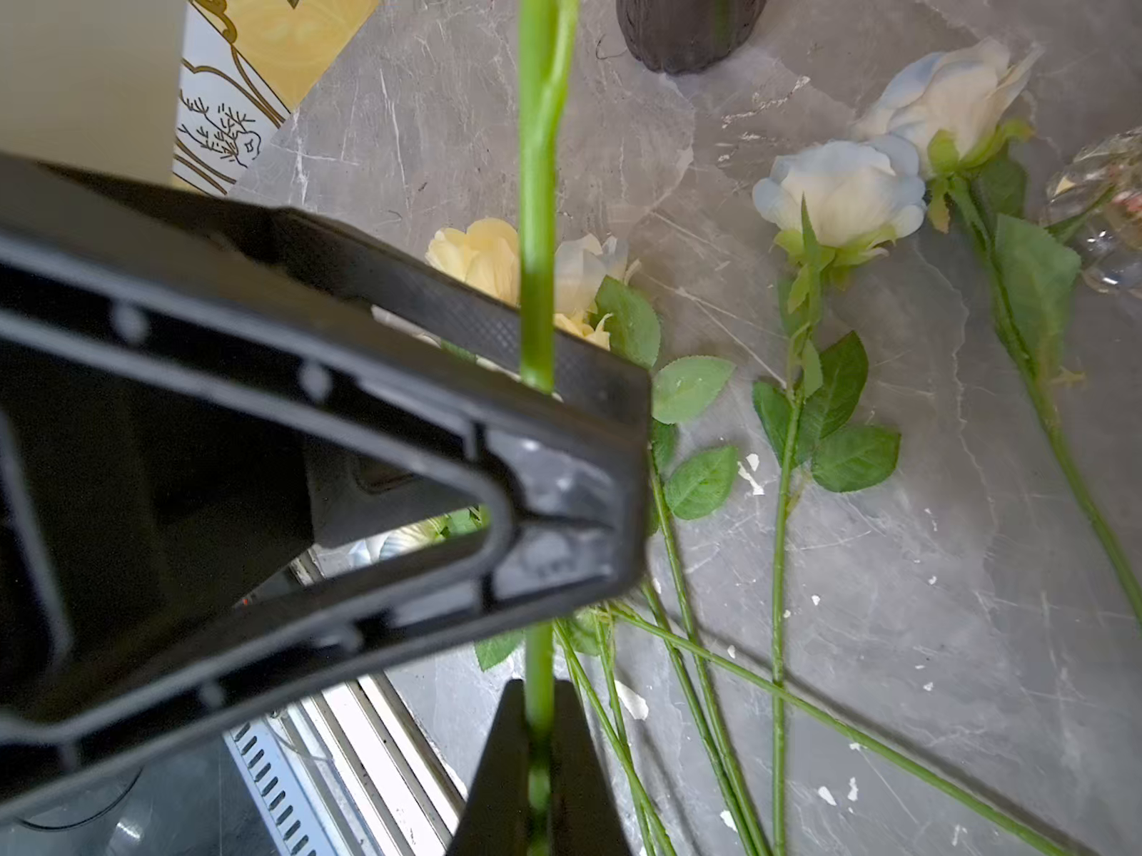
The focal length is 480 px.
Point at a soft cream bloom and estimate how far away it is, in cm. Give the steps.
Location: (955, 90)
Edge pixels: (912, 63), (993, 131)
Apparent span = √((993 - 912)² + (131 - 63)²) = 106 px
True span ≈ 5.5 cm
Depth = focal length · true span / apparent span = 480 · 5.5 / 106 = 24.9 cm
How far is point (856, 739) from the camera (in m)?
0.261
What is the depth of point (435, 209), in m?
0.401
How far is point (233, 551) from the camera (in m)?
0.092
